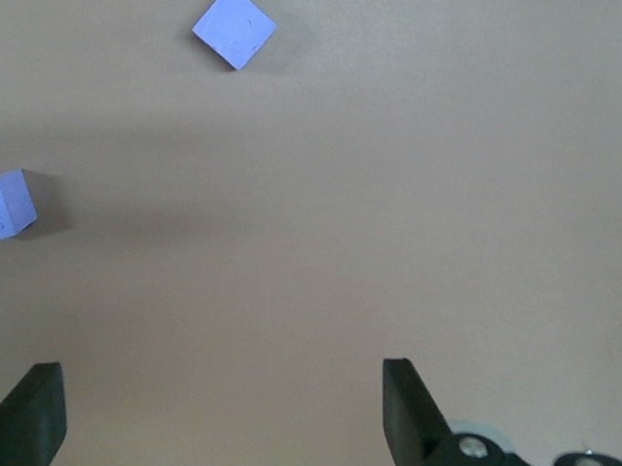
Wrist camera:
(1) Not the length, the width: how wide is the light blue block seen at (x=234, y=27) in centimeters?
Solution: 6.2 cm.
